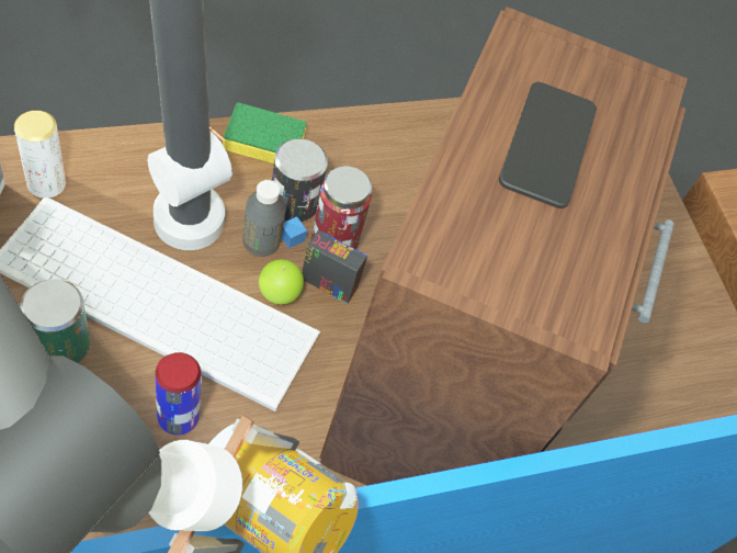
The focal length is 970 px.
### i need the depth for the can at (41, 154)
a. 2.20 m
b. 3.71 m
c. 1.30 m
c

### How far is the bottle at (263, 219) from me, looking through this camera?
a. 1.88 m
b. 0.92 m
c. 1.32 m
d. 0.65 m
c

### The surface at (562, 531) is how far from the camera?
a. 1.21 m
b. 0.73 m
a

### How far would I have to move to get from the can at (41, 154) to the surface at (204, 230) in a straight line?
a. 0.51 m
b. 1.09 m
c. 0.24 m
c

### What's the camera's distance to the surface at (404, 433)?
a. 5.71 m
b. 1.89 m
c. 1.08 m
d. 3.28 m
c

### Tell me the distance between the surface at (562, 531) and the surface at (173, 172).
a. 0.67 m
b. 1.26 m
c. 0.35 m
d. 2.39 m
a

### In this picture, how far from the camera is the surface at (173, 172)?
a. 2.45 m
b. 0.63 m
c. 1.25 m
c

